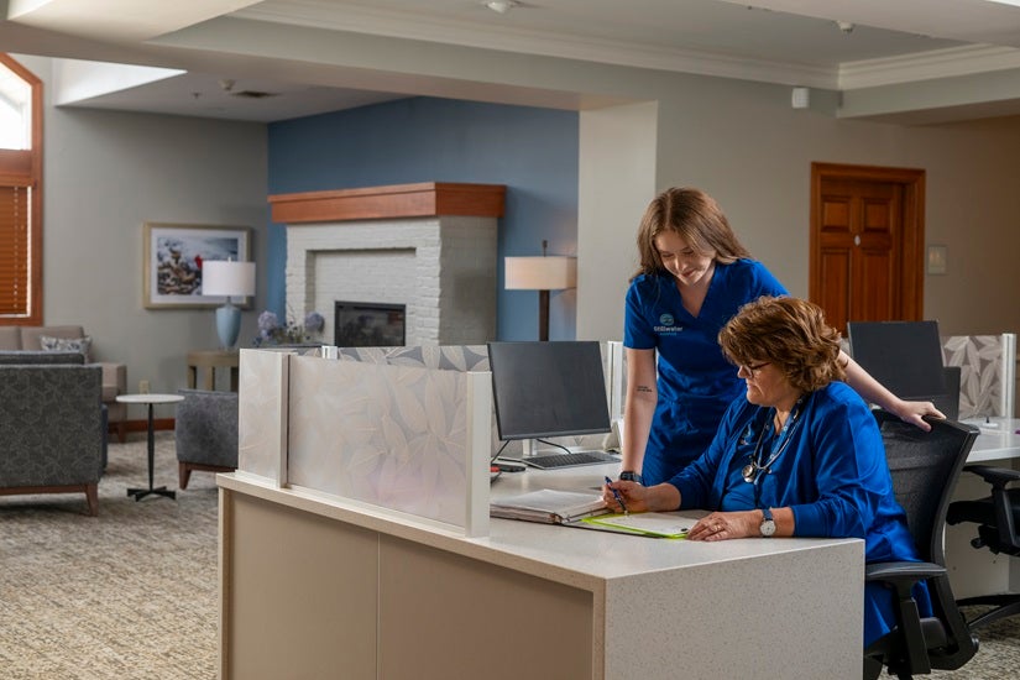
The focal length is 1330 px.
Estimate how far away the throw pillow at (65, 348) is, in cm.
1017.2
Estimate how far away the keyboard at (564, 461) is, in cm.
422.1
